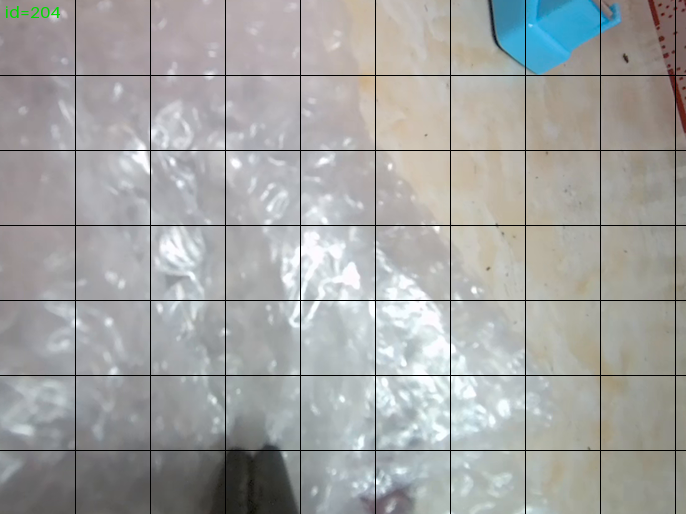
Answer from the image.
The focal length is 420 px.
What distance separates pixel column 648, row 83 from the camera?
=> 447 mm
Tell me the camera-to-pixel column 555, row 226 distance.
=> 263 mm
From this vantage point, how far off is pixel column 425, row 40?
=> 197 mm
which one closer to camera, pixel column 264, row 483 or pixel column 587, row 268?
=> Pixel column 264, row 483
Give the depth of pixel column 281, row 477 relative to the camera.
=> 85 mm
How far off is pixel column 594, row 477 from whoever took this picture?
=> 251 mm
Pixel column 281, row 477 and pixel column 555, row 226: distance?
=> 225 mm
